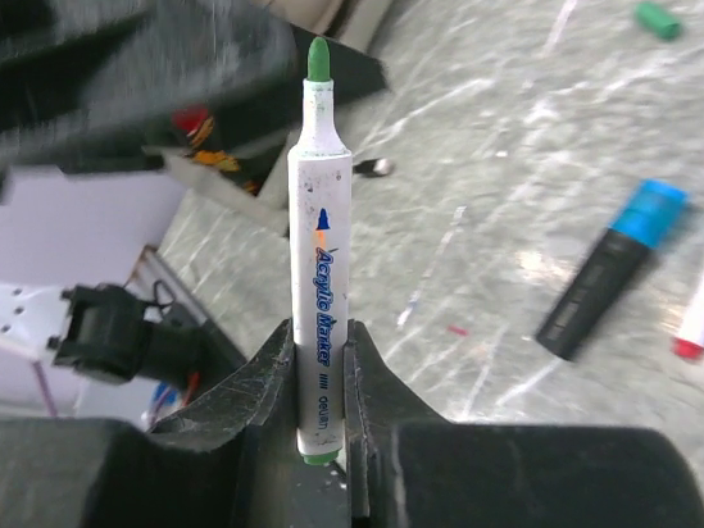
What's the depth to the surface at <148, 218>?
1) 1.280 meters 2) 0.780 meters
2) 0.780 meters
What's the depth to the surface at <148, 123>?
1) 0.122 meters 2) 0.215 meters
1) 0.122 meters
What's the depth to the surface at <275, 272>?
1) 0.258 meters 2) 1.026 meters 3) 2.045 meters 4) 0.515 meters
4) 0.515 meters
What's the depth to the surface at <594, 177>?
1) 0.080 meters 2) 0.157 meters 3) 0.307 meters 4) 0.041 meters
3) 0.307 meters
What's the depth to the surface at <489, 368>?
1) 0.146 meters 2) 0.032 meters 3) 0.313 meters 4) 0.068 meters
3) 0.313 meters
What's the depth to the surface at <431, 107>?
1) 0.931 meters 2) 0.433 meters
2) 0.433 meters
